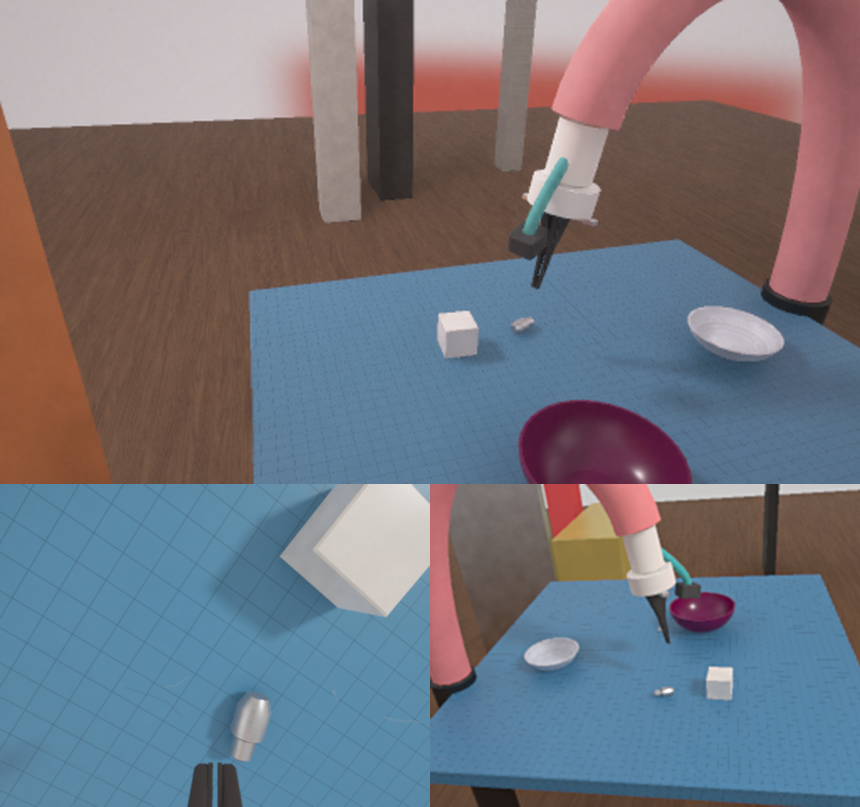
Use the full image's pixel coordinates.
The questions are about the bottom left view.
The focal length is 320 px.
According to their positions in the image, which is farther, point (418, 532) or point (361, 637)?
point (361, 637)

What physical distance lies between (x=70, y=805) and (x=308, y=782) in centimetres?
13.5

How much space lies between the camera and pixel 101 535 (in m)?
0.148

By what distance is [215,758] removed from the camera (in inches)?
7.05

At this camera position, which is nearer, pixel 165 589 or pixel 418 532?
pixel 418 532

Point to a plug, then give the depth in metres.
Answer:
(249,725), 0.158 metres

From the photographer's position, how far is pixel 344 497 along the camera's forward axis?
12.8cm

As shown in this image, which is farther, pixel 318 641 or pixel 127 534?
pixel 318 641

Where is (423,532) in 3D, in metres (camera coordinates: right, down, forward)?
(0.080, -0.043, 0.123)

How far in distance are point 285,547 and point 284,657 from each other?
5.6 cm

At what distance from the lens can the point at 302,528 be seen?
15.6 cm

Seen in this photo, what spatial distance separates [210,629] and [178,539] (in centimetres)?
4.6

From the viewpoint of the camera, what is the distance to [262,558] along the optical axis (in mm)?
159

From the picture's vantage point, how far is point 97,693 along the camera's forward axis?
0.164 meters

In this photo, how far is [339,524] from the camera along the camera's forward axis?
0.389ft

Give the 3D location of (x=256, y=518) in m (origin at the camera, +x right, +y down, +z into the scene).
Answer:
(0.020, -0.062, 0.155)

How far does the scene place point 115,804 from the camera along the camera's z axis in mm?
178

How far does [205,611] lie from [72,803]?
0.127m

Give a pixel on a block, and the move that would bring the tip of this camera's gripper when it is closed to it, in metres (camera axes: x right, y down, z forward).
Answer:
(364, 545), offset (0.057, -0.069, 0.041)
